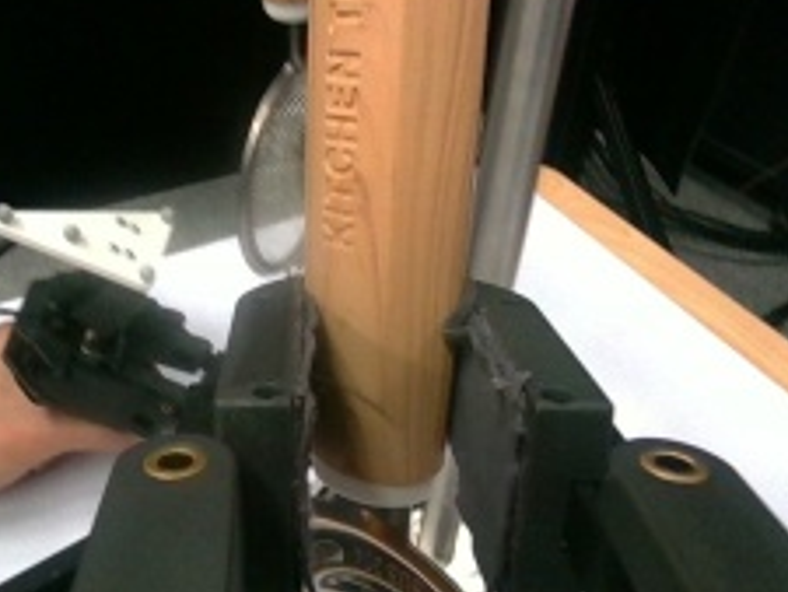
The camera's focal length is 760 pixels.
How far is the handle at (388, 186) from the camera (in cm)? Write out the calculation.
Physical size ≈ 2.0 cm
Edges: (307, 183), (472, 190)
Size in the image = √((472 - 307)² + (190 - 183)²) = 165 px
Distance from the camera = focal length × physical size / size in the image = 760 × 2.0 / 165 = 9.2 cm
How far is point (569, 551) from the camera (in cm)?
7.8
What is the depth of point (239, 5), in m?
1.275
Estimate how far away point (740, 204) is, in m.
1.617
